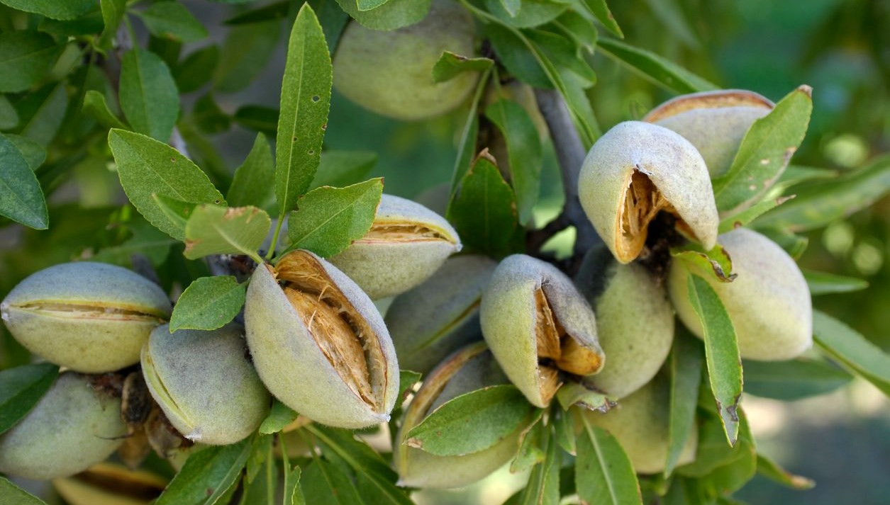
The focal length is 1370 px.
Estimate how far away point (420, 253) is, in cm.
29.6
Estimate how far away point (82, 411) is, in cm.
30.4
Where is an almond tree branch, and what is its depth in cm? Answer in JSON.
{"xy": [567, 163], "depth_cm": 34.3}
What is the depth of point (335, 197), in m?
0.281
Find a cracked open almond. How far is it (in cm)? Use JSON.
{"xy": [320, 342], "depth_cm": 27.5}
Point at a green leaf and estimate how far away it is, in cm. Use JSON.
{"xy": [718, 352], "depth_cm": 30.1}
